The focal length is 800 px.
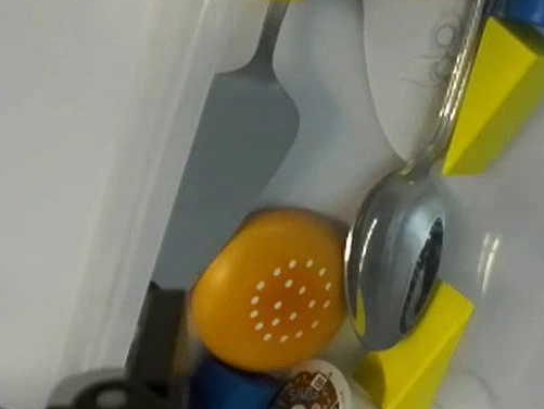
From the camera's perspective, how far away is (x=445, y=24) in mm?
322

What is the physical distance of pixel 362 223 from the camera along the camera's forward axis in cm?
33.9

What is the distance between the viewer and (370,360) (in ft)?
1.234

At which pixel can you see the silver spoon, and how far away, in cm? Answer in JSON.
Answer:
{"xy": [397, 255], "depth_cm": 34.5}

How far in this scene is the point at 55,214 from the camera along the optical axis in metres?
0.299

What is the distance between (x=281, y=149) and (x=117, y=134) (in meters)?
0.066

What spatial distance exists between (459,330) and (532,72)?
12.3 centimetres

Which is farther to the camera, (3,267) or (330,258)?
(330,258)

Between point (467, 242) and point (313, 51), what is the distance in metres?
0.132

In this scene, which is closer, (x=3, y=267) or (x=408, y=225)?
(x=3, y=267)

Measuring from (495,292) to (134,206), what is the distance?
0.658ft

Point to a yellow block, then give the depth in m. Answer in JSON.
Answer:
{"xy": [419, 352], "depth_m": 0.368}

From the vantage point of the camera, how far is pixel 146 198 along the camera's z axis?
31.1 centimetres

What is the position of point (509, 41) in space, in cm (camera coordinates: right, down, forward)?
(9.3, -6.4, 31.5)

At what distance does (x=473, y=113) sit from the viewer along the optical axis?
331 millimetres

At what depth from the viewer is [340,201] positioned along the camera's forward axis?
34.5cm

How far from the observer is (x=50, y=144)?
0.287 meters

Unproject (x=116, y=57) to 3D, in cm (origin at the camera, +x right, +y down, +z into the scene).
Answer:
(-5.6, -5.3, 28.4)

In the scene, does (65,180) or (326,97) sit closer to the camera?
(65,180)
